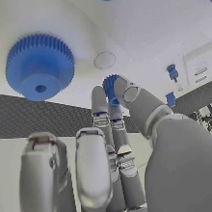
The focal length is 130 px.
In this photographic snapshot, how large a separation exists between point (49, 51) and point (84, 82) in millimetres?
72

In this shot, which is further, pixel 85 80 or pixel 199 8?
pixel 85 80

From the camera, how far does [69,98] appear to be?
0.18 meters

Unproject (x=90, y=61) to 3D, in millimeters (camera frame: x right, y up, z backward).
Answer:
(-17, 36, -134)

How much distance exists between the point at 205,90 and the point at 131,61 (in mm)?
322

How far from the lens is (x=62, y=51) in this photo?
10.2 centimetres

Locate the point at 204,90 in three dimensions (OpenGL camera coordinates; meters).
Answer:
(0.294, 0.048, -0.319)

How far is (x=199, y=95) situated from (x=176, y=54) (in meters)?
0.30

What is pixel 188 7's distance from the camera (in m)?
0.08

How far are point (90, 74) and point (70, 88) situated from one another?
31 mm

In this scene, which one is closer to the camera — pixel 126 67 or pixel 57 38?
pixel 57 38

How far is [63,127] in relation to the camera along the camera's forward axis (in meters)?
0.28

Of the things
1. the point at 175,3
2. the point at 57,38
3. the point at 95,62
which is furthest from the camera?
the point at 95,62

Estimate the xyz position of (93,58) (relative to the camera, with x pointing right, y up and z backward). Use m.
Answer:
(-0.013, 0.038, -0.132)

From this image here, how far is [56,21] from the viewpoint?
3.49 inches

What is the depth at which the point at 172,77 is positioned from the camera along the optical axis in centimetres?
17.2

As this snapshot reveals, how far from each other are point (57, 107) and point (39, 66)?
0.11m

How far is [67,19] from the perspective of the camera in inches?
3.55

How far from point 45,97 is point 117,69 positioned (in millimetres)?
83

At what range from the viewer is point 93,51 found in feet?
0.41

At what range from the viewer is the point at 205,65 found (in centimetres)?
17.1

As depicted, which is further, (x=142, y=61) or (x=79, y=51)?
(x=142, y=61)

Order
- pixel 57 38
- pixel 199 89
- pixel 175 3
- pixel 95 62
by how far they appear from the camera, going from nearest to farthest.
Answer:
1. pixel 175 3
2. pixel 57 38
3. pixel 95 62
4. pixel 199 89
